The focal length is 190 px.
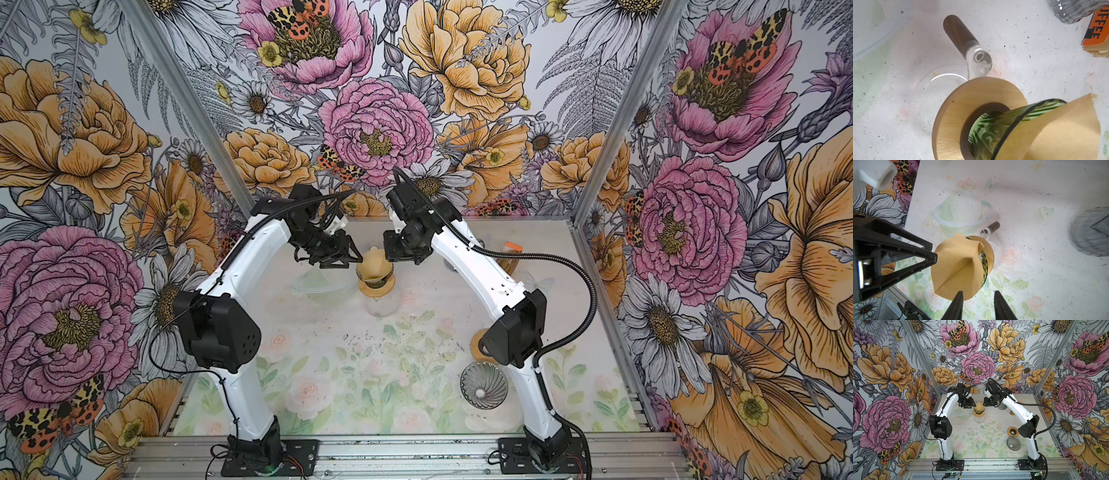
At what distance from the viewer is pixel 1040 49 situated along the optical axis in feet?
1.169

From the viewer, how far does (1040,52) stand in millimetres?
356

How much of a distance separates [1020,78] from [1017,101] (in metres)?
0.164

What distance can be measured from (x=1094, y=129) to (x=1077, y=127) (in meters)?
0.011

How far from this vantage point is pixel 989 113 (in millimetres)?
167

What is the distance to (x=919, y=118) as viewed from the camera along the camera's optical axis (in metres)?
0.261

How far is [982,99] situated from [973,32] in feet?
0.486

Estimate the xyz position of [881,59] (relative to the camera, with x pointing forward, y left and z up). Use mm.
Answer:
(234, 115, 20)

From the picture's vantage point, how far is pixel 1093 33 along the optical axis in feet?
1.314

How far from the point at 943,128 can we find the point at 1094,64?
0.429 metres

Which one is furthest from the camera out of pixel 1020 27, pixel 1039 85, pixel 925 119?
pixel 1039 85

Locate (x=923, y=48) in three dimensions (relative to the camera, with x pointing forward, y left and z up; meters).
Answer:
(0.255, 0.073, 0.035)

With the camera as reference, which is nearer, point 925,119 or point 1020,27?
point 925,119

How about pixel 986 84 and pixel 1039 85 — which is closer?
pixel 986 84

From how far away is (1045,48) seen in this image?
1.184 feet

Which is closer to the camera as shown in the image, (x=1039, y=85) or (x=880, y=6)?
(x=880, y=6)

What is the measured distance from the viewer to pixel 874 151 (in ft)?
0.780

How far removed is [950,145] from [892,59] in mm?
138

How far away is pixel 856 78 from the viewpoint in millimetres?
224

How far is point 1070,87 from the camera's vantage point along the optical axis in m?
0.414

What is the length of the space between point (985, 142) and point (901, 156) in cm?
17.5

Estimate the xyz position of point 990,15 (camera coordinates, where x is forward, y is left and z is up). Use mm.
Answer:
(298, -16, 87)

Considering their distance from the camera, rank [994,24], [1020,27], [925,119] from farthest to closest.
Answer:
[1020,27] > [994,24] > [925,119]
